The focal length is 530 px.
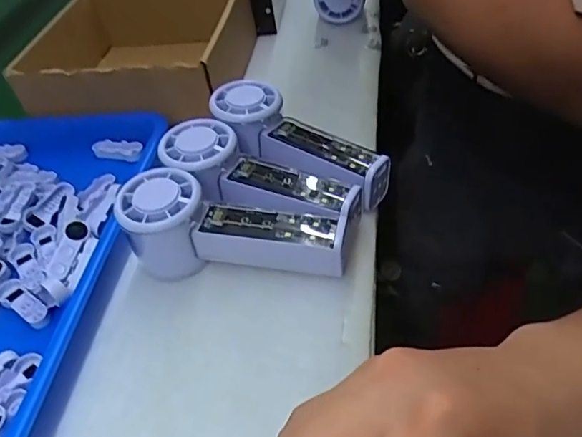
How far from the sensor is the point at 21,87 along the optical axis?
1.609 feet

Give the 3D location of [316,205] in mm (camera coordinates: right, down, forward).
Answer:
(17, -8, 355)

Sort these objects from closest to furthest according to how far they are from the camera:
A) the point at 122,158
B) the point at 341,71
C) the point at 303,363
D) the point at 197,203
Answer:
the point at 303,363, the point at 197,203, the point at 122,158, the point at 341,71

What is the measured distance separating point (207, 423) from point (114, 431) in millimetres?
54

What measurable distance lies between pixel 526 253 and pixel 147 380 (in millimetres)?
440

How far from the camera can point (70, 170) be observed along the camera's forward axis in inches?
19.83

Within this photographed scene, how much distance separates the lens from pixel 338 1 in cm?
61.7

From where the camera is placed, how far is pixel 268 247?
341 mm

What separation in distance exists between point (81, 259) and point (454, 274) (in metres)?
0.395

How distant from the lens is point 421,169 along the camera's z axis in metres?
0.595

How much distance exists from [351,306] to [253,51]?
16.22 inches

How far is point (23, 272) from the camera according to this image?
38.9 cm

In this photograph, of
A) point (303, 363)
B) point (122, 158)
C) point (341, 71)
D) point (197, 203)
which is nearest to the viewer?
point (303, 363)

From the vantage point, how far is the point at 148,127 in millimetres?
487

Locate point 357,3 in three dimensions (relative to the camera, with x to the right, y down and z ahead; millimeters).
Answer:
(79, -253, 623)

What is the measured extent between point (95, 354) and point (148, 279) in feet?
0.199

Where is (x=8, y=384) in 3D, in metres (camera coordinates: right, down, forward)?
(-0.172, 0.101, 0.322)

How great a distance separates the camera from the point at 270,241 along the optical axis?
1.107 feet

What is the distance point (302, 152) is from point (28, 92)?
281 millimetres

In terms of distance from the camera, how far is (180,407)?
306 mm

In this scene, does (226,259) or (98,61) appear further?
(98,61)

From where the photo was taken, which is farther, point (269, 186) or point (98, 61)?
point (98, 61)

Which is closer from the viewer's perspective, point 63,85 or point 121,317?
point 121,317
